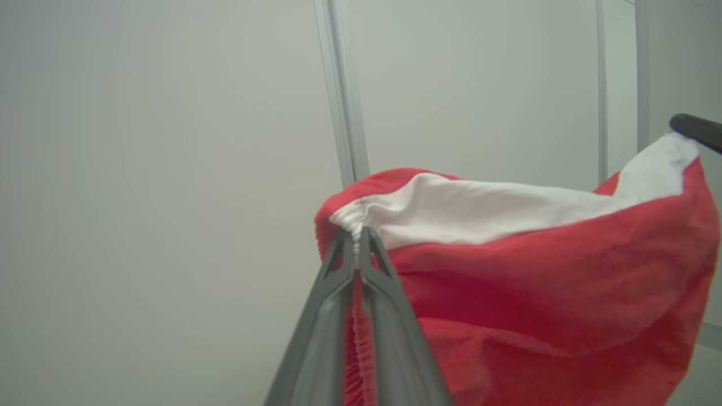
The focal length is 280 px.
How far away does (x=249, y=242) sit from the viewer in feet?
1.688

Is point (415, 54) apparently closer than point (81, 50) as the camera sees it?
No

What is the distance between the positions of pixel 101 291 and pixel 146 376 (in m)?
0.166

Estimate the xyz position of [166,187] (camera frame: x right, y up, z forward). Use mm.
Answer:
(-321, 46, 443)

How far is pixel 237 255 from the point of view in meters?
0.507

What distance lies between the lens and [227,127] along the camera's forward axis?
47.5 cm

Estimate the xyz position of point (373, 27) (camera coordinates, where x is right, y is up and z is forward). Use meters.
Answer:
(0.023, 0.397, 0.573)

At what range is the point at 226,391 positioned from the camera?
1.692 feet

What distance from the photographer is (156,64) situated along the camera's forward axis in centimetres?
41.3

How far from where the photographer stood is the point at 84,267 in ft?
1.316

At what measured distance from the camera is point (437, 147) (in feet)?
2.291

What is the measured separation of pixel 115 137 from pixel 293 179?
0.922 ft

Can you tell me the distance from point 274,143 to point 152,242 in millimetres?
265

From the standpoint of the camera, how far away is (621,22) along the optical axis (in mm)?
839

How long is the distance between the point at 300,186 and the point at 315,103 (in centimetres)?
16.7

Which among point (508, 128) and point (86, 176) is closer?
point (86, 176)

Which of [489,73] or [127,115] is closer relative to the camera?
[127,115]
